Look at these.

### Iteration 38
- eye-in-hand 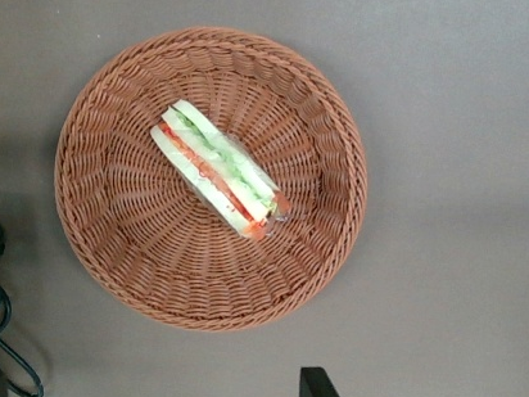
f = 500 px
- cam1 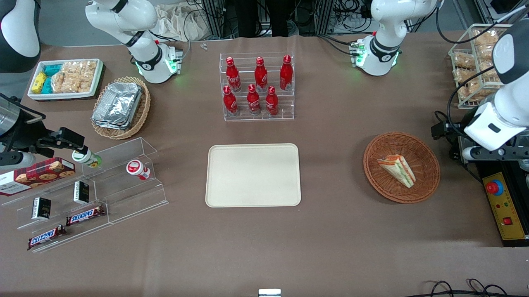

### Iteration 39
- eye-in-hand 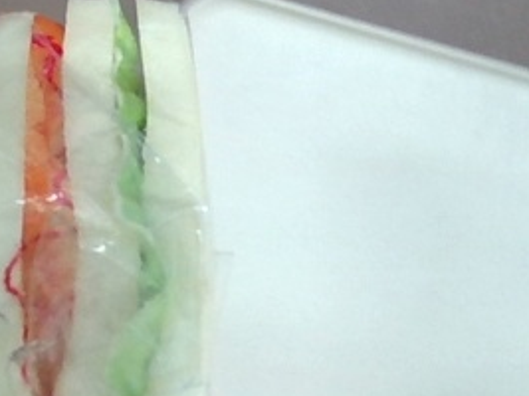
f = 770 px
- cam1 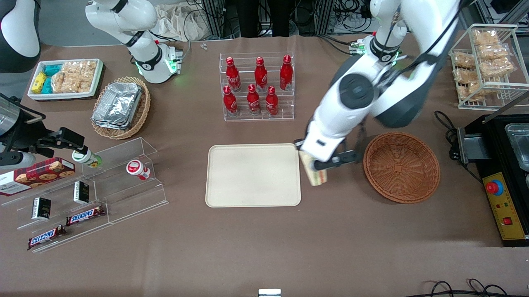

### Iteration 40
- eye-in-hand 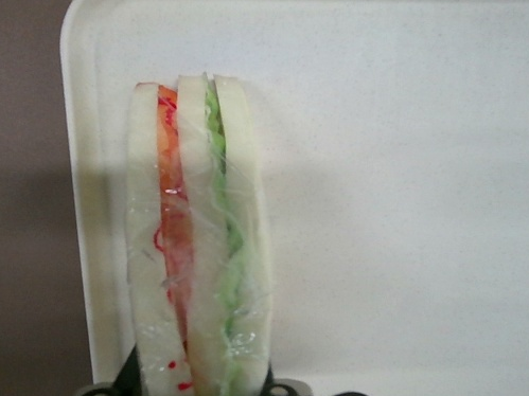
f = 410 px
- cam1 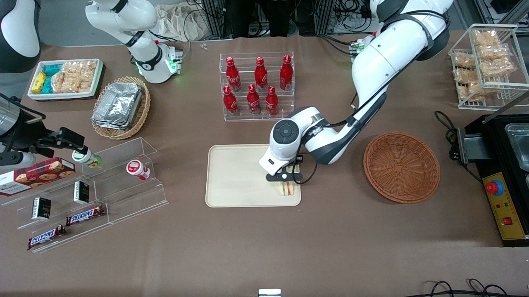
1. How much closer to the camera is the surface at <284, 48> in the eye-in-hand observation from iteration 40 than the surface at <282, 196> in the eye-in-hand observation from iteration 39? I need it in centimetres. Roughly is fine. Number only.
25
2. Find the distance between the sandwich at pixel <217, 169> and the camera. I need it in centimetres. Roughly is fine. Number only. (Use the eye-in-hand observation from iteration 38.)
42
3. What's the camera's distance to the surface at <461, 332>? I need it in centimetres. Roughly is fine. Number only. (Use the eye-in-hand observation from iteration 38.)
58
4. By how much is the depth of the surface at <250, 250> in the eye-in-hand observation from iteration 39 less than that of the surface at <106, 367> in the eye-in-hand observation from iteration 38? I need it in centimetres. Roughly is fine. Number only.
14
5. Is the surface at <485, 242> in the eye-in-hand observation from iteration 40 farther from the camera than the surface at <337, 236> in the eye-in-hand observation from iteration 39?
no
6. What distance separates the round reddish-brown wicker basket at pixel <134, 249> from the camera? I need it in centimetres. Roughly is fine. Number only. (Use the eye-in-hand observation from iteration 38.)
52
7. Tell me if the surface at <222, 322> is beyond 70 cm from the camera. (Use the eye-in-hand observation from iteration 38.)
no
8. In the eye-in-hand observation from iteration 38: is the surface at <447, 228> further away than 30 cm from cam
yes
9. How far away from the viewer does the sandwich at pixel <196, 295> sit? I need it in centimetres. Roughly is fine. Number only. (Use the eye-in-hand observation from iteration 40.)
12
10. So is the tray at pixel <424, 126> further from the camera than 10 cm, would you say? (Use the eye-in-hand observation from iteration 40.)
yes
